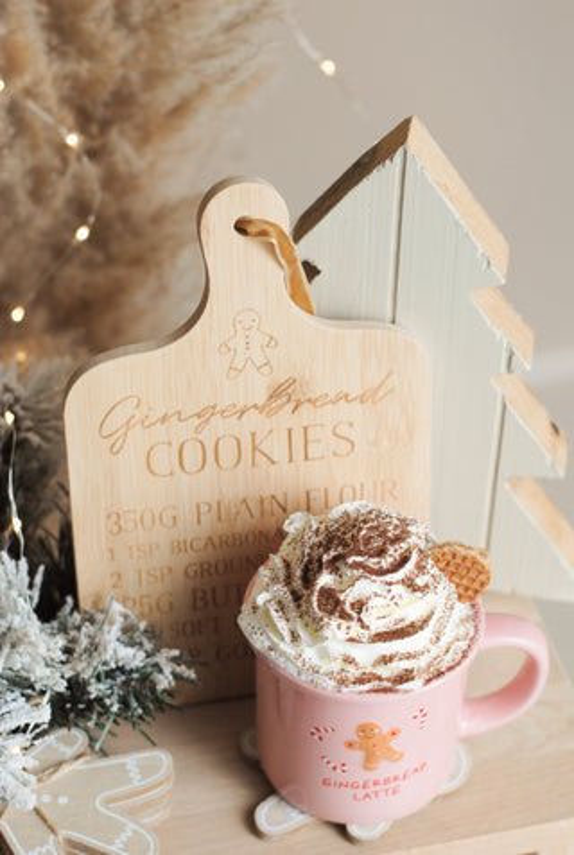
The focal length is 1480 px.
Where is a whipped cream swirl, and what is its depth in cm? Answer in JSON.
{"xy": [357, 603], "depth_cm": 56.8}
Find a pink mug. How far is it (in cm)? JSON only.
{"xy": [384, 732], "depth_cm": 57.9}
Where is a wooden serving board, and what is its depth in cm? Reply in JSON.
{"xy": [234, 443], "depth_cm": 63.3}
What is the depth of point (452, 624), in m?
0.587
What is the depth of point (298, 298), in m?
0.624
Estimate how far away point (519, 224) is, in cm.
77.1
